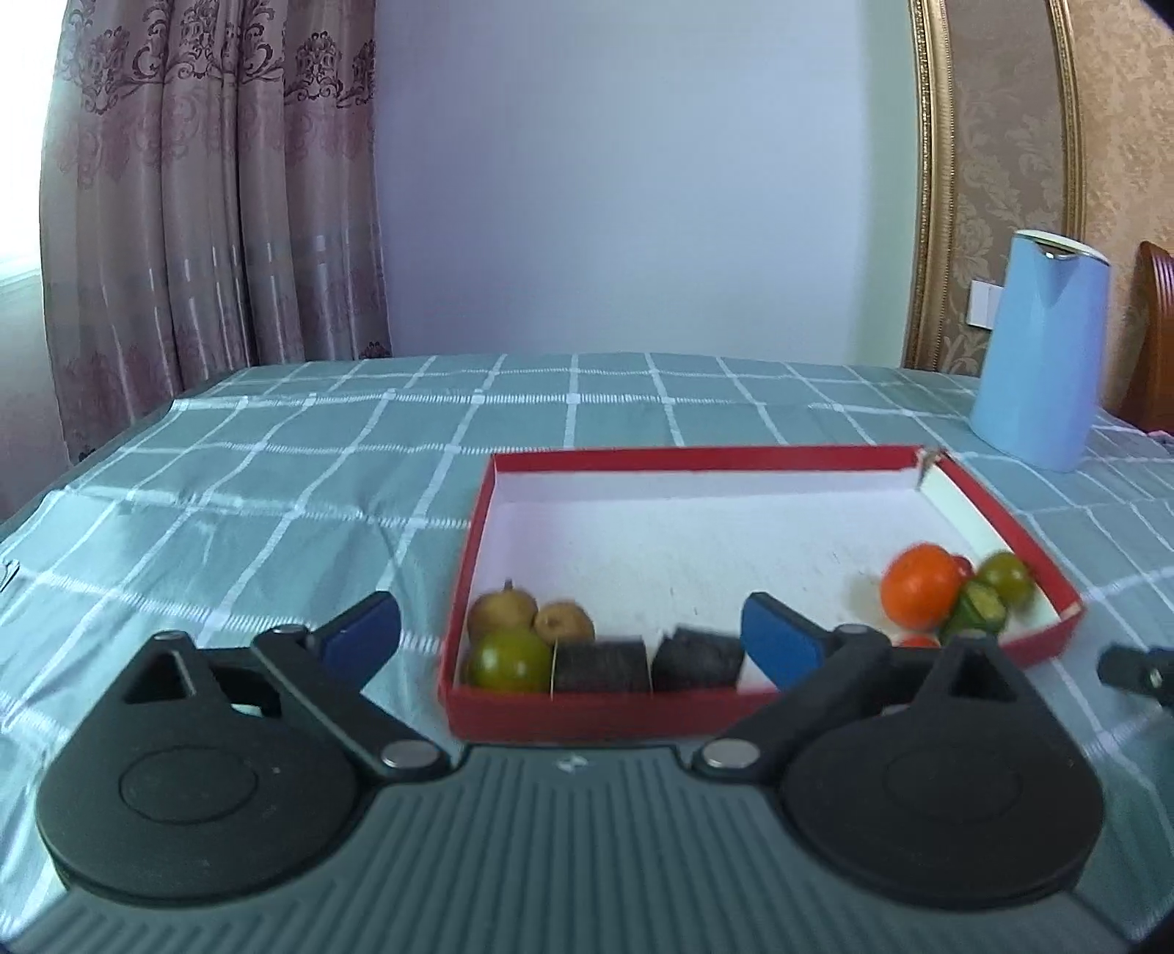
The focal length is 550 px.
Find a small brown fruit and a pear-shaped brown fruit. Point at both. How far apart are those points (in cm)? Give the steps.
Small brown fruit: at (563, 622), depth: about 21.0 cm
Pear-shaped brown fruit: at (501, 611), depth: about 21.4 cm
Offset across the image: about 2.5 cm
Depth offset = 21.4 - 21.0 = 0.4 cm
Total distance = sqrt(offset across the image^2 + depth offset^2) = sqrt(2.5^2 + 0.4^2) = 2.5 cm
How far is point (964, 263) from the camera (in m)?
0.78
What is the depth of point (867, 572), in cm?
26.8
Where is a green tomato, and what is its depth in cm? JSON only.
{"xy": [510, 658], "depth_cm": 18.5}
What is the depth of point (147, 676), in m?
0.07
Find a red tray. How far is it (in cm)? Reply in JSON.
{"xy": [602, 712], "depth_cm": 16.9}
